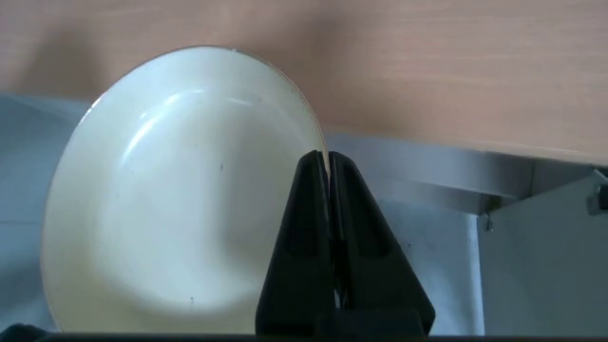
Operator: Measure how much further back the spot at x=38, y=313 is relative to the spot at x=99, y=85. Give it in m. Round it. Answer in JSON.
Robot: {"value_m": 0.29}
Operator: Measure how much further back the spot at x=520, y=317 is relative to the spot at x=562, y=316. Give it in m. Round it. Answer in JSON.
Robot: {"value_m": 0.13}
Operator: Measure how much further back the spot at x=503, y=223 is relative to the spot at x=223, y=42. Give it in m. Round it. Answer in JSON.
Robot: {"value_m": 0.27}
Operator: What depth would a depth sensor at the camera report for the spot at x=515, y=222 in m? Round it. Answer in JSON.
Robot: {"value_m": 0.52}
